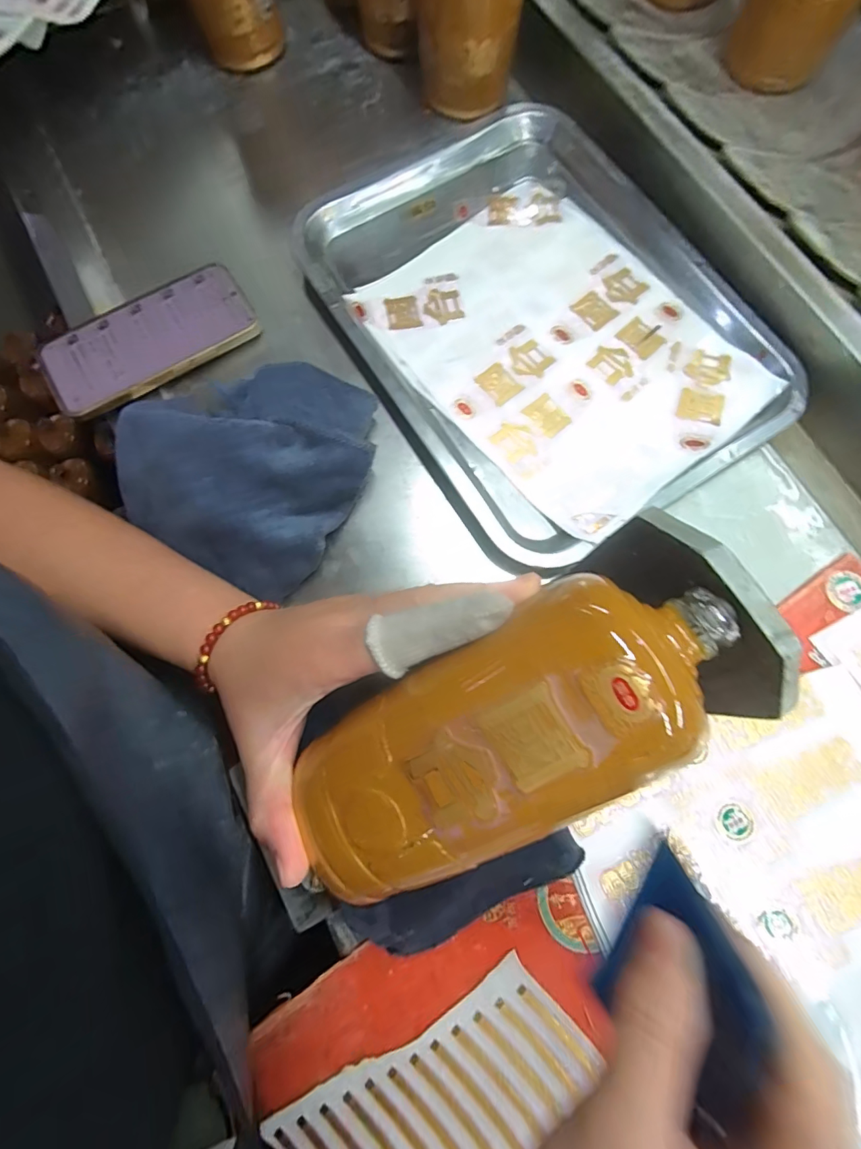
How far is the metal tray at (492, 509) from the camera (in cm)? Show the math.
Edges: (430, 151), (670, 504)
Real span across the view: about 32.7 cm
Apparent span = sqrt((670 - 430)^2 + (504 - 151)^2) = 427 px
Focal length: about 450 px
Distance = focal length * real span / apparent span = 450 * 32.7 / 427 = 34.5 cm
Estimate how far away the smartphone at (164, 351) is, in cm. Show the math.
Edges: (52, 389), (244, 295)
Real span across the view: about 16.5 cm
Apparent span = sqrt((244 - 52)^2 + (389 - 295)^2) = 214 px
Distance = focal length * real span / apparent span = 450 * 16.5 / 214 = 34.7 cm
